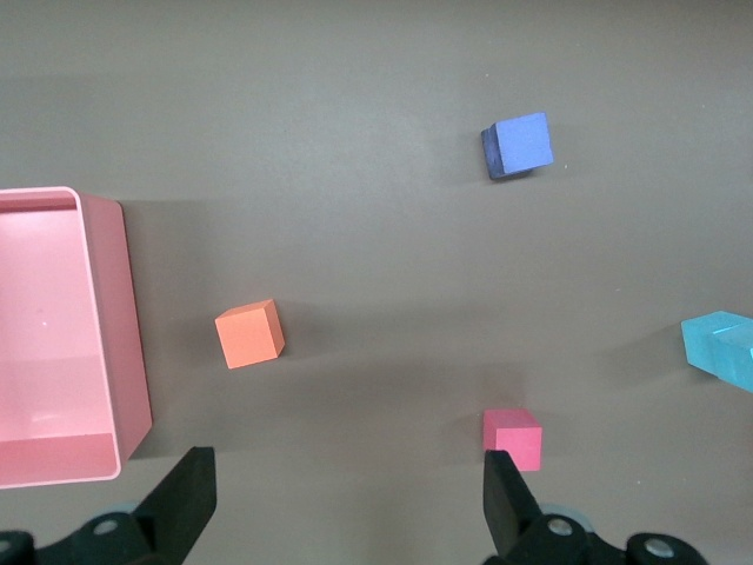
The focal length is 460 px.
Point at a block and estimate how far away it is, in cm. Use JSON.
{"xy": [250, 330], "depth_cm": 52.9}
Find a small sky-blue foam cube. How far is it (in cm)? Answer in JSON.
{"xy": [515, 144], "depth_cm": 51.4}
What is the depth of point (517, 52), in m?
0.555
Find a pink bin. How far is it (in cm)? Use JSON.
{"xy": [74, 397], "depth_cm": 59.1}
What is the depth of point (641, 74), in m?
0.566
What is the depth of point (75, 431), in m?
0.598
